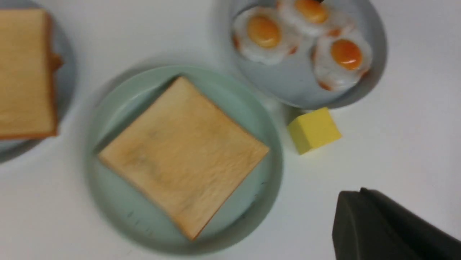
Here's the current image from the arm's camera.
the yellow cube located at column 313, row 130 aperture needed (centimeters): 4.6
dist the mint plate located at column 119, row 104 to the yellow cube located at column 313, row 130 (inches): 7.7
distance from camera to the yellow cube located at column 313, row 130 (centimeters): 31.9
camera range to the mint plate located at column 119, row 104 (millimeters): 325
